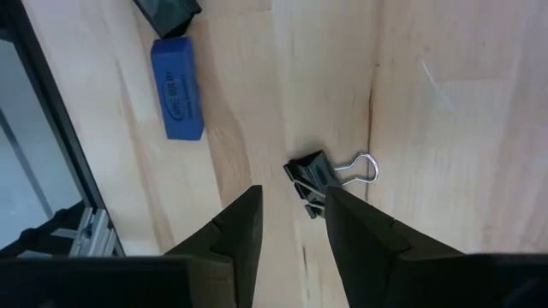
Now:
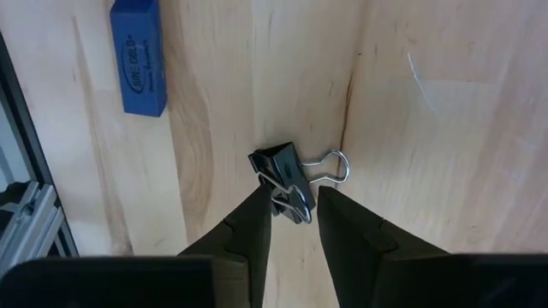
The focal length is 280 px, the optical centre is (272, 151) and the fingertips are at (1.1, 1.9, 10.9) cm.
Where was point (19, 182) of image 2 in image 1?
[64, 209]
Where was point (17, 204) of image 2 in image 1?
[76, 231]
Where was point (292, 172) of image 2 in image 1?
[326, 177]
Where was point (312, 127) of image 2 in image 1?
[339, 135]
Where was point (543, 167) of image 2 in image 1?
out of view
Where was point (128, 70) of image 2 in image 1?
[168, 102]
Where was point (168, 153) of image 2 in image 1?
[208, 171]
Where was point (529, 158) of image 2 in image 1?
out of view
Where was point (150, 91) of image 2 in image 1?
[189, 118]
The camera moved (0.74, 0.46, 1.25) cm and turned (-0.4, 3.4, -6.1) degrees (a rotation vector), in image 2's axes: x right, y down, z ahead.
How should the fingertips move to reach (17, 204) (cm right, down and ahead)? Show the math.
In image 1: (76, 231)
Lens distortion: small
With the camera's turn undone = (76, 231) rotated by (0.4, -3.4, 6.1) degrees = (43, 209)
Disparity in x = 43 − 17 = 26 px
Pixels from centre = 43 − 272 = -229 px
Depth = (focal length × move right − pixels from centre × move ahead) / disparity = (280 × 0.74 − (-229) × 1.25) / 26 = (207.2 − (-286.25)) / 26 = 493.45 / 26 = 19.0 cm
Right of the camera ≈ -17.6 cm
Down from the camera ≈ 3.7 cm
Offset = (right, down, depth) − fingertips = (-17.6, 3.7, 19.0) − (1.1, 1.9, 10.9) = (-18.7, 1.8, 8.1) cm
Between the fingers? no
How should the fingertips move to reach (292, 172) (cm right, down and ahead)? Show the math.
In image 1: (326, 177)
Lens distortion: small
With the camera's turn undone = (326, 177) rotated by (0.4, -3.4, 6.1) degrees = (306, 179)
Disparity in x = 306 − 292 = 14 px
Pixels from centre = 306 − 272 = 34 px
Depth = (focal length × move right − pixels from centre × move ahead) / disparity = (280 × 0.74 − 34 × 1.25) / 14 = (207.2 − 42.5) / 14 = 164.7 / 14 = 11.8 cm
Right of the camera = (x − centre x) × depth / focal length = (292 − 272) × 11.8 / 280 = 0.8 cm
Down from the camera = (y − centre y) × depth / focal length = (172 − 151) × 11.8 / 280 = 0.9 cm
Offset = (right, down, depth) − fingertips = (0.8, 0.9, 11.8) − (1.1, 1.9, 10.9) = (-0.3, -1.0, 0.9) cm
Between the fingers? maybe
